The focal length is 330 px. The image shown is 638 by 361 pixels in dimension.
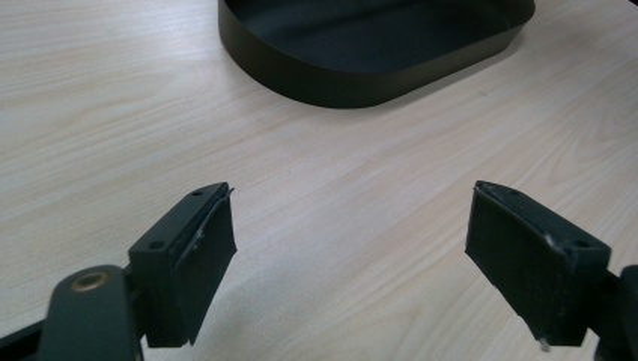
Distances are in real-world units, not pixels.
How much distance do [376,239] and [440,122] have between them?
0.10 metres

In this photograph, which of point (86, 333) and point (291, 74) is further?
point (291, 74)

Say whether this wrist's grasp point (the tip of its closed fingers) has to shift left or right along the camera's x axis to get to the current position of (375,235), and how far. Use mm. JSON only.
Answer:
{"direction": "right", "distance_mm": 19}

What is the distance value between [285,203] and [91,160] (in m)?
0.09

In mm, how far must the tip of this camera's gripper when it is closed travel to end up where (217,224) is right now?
46

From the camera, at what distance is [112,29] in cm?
20.0

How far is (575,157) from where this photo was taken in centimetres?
23.5

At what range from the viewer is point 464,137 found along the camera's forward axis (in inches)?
8.64

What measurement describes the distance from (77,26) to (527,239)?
251 millimetres

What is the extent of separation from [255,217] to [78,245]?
2.87 inches

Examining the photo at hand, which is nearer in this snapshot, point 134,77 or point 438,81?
point 134,77

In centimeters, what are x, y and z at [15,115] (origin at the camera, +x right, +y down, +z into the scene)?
(-14.7, -3.2, 15.7)

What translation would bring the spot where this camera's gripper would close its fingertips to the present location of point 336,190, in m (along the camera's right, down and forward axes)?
(0.000, -0.002, 0.062)

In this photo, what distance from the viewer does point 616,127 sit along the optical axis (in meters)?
0.27

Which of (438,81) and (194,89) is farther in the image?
(438,81)

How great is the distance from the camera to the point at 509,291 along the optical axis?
0.08m

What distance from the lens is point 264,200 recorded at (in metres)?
0.16

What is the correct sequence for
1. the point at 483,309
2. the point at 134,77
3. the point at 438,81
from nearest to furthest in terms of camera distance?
1. the point at 483,309
2. the point at 134,77
3. the point at 438,81

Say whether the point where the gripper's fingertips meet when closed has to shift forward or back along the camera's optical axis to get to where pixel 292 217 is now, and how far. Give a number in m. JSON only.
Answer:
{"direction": "forward", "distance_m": 0.048}

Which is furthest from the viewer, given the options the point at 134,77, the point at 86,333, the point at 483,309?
the point at 134,77

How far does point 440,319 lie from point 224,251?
11.1 cm

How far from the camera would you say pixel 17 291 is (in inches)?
4.79

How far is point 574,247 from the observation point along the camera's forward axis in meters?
0.06

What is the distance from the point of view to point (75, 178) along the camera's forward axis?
0.15 meters

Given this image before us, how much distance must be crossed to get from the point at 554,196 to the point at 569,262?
0.18m

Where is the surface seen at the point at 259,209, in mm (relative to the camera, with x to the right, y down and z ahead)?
(-29, 14, 160)

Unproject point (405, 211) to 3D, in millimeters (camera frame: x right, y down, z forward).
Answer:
(47, 17, 178)
